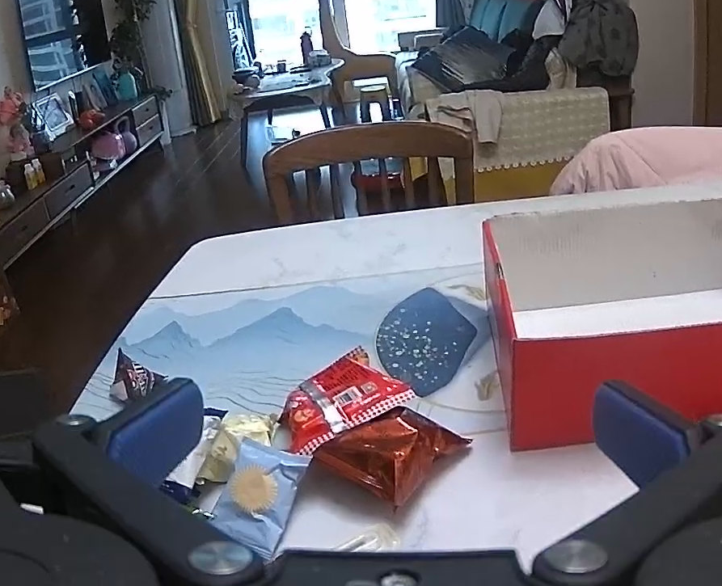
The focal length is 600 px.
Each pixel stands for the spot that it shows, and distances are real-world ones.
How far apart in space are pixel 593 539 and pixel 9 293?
270.1 cm

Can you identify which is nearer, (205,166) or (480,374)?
(480,374)

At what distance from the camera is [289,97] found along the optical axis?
353.8cm

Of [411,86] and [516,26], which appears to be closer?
[411,86]

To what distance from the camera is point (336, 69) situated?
416.2 cm

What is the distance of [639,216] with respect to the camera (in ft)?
1.812

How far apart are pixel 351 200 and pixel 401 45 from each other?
2220 mm

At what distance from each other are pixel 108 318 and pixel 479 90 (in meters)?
1.691

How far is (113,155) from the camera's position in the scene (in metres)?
3.677

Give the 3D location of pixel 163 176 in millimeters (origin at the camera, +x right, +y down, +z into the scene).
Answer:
(-1349, -770, 3901)

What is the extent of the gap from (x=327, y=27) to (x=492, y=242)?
14.987 ft

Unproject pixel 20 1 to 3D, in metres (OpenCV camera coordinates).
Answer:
(-2.112, -1.708, 2.927)

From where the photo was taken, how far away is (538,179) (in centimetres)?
220.8

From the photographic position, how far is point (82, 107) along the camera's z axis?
3709 mm

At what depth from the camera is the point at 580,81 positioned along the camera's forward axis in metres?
2.137

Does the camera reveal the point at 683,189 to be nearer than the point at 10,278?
Yes

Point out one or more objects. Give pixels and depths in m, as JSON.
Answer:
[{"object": "box", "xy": [665, 333], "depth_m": 0.374}, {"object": "foil packet", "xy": [394, 450], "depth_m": 0.401}]

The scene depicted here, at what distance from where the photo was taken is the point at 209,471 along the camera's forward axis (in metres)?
0.442
